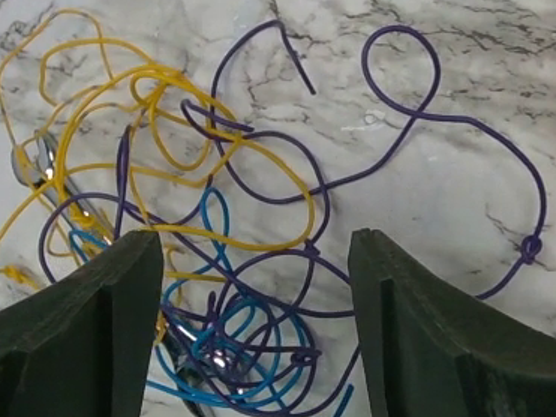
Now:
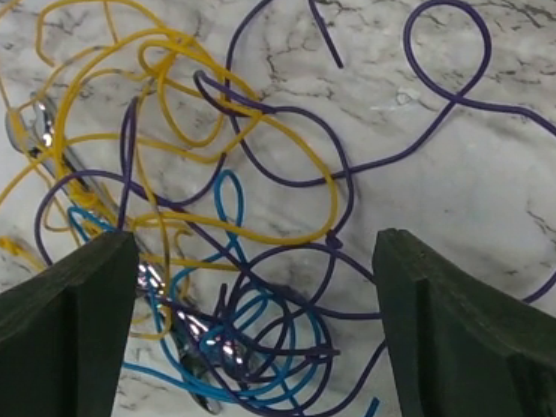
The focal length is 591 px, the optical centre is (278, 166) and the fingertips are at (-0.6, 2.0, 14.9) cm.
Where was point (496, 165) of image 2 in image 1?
[456, 175]
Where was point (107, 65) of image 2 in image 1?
[103, 99]
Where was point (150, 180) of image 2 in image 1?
[145, 204]
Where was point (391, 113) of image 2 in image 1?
[360, 132]
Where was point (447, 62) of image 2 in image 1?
[407, 84]
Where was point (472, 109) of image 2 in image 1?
[429, 123]
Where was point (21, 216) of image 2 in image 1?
[26, 245]
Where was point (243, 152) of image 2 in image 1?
[229, 175]
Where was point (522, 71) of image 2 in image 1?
[473, 89]
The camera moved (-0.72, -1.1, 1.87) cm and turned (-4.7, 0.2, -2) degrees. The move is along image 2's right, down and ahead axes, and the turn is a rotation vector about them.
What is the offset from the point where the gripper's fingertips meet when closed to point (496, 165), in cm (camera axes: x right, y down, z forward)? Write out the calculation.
Match in image 1: (456, 175)
Lens distortion: small
With the camera's turn undone = (456, 175) rotated by (4.7, -0.2, 2) degrees = (454, 133)
Disparity in x = 454 - 496 = -42 px
Pixels from centre = 454 - 278 = 176 px
Depth = (focal length * move right - pixels from centre * move ahead) / disparity = (591 * (-0.72) - 176 * 1.87) / (-42) = (-425.52 - 329.12) / (-42) = -754.64 / (-42) = 18.0 cm
Right of the camera = (x - centre x) * depth / focal length = (496 - 278) * 18.0 / 591 = 6.6 cm
Down from the camera = (y - centre y) * depth / focal length = (165 - 166) * 18.0 / 591 = 0.0 cm
Offset = (right, down, depth) - fingertips = (6.6, 0.0, 18.0) - (-0.6, 2.0, 14.9) = (7.2, -2.0, 3.1) cm
If I closed now, would that point be between the fingertips? no
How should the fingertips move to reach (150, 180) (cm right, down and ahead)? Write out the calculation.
Match in image 1: (145, 204)
Lens distortion: small
With the camera's turn undone = (145, 204) rotated by (4.7, -0.2, 2) degrees = (143, 151)
Disparity in y = 151 - 180 = -29 px
Pixels from centre = 151 - 166 = -15 px
Depth = (focal length * move down - pixels from centre * move ahead) / disparity = (591 * (-1.1) - (-15) * 1.87) / (-29) = (-650.1 - (-28.05)) / (-29) = -622.05 / (-29) = 21.4 cm
Right of the camera = (x - centre x) * depth / focal length = (150 - 278) * 21.4 / 591 = -4.6 cm
Down from the camera = (y - centre y) * depth / focal length = (180 - 166) * 21.4 / 591 = 0.5 cm
Offset = (right, down, depth) - fingertips = (-4.6, 0.5, 21.4) - (-0.6, 2.0, 14.9) = (-4.0, -1.5, 6.5) cm
If I closed now, would that point be between the fingertips? no
